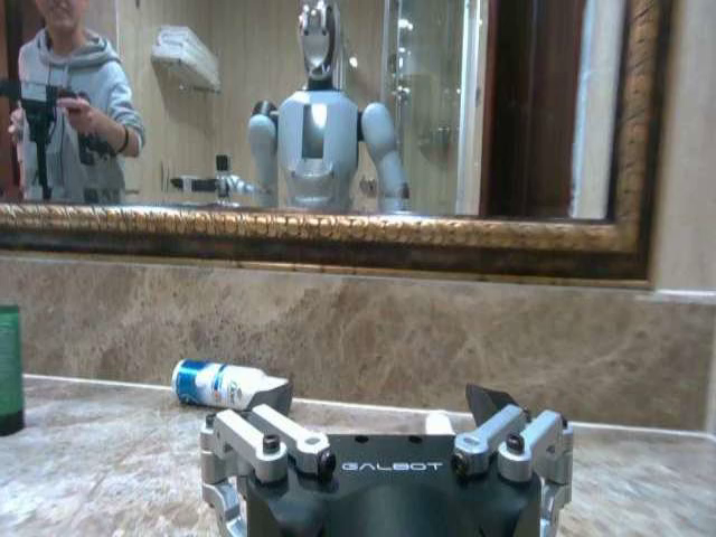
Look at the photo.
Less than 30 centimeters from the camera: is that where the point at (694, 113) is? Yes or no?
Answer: no
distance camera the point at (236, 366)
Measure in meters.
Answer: I'd estimate 0.466 meters.
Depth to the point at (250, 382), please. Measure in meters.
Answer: It's about 0.419 meters away.
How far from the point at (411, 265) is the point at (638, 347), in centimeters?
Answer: I get 26.8 centimeters.
